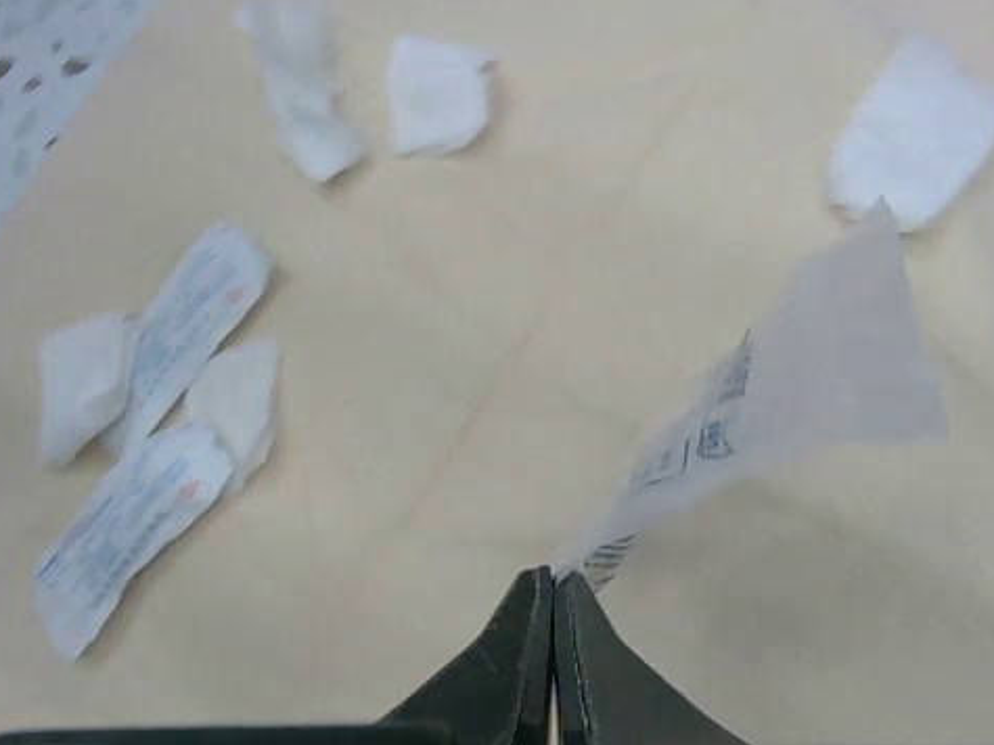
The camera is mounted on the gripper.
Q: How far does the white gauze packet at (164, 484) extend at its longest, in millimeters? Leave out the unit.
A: 111
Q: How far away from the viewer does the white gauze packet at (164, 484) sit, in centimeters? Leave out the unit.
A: 34.7
